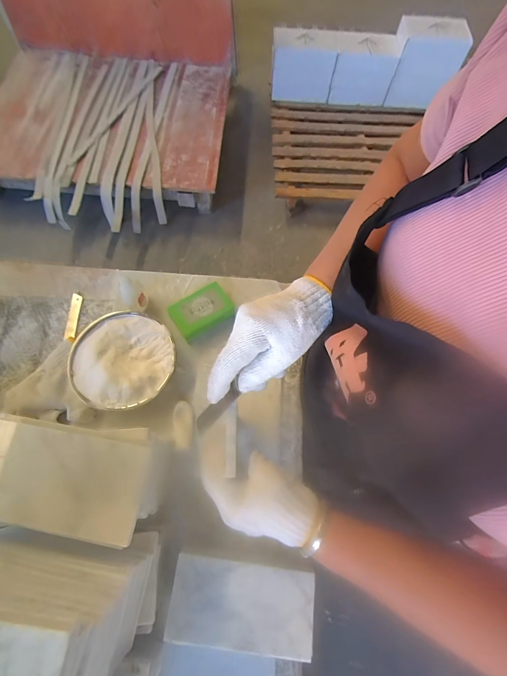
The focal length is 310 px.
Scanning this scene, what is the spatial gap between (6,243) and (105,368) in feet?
6.35

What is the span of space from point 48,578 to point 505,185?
1.297ft

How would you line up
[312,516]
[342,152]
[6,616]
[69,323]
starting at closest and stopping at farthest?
[6,616] < [312,516] < [69,323] < [342,152]

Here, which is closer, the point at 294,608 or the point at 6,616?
the point at 6,616

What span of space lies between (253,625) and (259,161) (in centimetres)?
186.9

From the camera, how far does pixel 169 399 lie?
48.5cm

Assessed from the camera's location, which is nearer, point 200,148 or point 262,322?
point 262,322

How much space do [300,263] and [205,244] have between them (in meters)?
0.53

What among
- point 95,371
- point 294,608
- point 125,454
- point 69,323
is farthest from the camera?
point 69,323

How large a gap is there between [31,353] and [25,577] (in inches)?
14.46

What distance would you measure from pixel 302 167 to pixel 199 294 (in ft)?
5.02

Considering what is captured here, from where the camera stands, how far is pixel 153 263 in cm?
213.5

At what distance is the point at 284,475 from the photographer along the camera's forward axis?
1.058 ft

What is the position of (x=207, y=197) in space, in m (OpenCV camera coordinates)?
(-0.233, -0.713, 1.598)

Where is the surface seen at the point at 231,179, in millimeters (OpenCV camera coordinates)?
(-113, -828, 1637)

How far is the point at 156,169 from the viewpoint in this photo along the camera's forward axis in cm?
152.3

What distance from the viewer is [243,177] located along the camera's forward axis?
166.0 cm

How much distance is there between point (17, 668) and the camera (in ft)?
0.52

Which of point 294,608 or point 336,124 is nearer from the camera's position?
point 294,608

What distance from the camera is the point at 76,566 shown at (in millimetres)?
260

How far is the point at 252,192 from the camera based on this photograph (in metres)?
1.61

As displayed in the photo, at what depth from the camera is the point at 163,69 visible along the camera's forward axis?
1.85m

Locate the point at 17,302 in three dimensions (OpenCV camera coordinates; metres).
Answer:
(-0.402, -0.060, 0.536)
